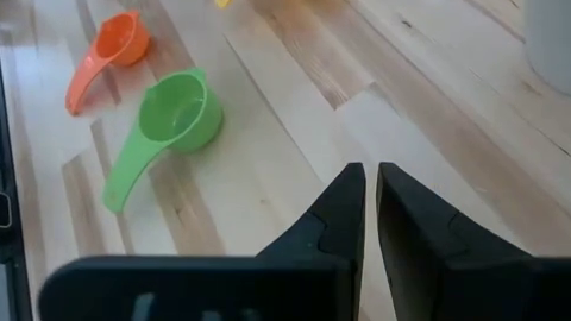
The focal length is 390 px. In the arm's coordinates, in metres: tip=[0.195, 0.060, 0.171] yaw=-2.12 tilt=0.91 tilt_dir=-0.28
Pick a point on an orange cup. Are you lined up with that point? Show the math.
Orange cup: at (120, 44)
Going straight down, the gripper lands at: (440, 265)
Error right in the picture ≈ -0.316 m
Error up in the picture ≈ 0.240 m
Picture right, in the arm's axes = (cos(yaw), sin(yaw)) = (cos(-2.12), sin(-2.12)) = (-0.522, -0.853)
Picture up, in the arm's axes = (-sin(yaw), cos(yaw)) = (0.853, -0.522)
Move = error right × picture right + error up × picture up = -0.316 × (-0.522, -0.853) + 0.240 × (0.853, -0.522) = (0.370, 0.144) m
New position = tip + move = (0.195, 0.060) + (0.370, 0.144) = (0.565, 0.204) m
Length of the move = √(0.370² + 0.144²) = 0.397 m
Lined up (within 0.02 m)? 0.397 ≥ 0.02, so no
